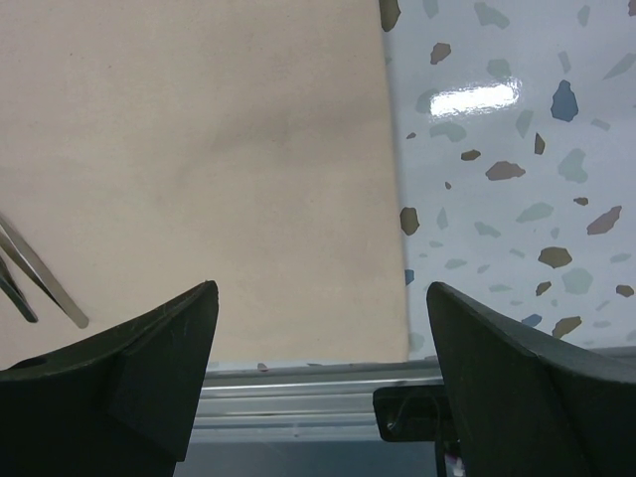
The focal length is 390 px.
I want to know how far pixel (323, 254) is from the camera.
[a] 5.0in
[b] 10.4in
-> [b]
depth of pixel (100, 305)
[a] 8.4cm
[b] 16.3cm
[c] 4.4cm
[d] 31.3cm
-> [d]
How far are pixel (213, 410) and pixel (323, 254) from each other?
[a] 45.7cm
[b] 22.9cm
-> [b]
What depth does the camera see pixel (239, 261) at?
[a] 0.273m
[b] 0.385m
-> [a]
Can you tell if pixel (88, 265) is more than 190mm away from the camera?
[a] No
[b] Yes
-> [b]
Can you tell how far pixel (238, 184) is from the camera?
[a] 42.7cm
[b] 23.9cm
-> [b]
